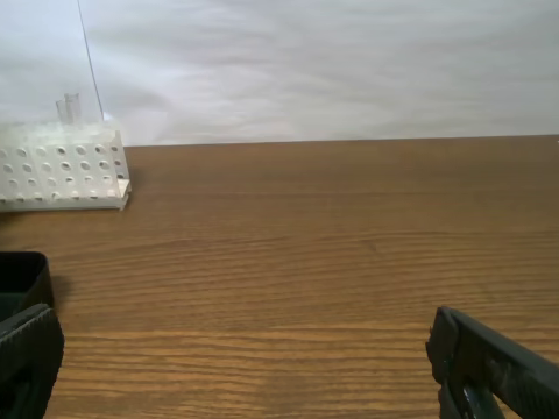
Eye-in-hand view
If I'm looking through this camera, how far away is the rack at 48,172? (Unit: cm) 41.7 centimetres
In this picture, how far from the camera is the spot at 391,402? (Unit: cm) 25.8 centimetres
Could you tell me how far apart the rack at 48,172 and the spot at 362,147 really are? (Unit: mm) 447 millimetres
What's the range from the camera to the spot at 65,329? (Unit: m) 0.091 metres
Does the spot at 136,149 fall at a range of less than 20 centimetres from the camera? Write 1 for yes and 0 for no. 0
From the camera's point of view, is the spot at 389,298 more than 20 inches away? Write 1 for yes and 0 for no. 0
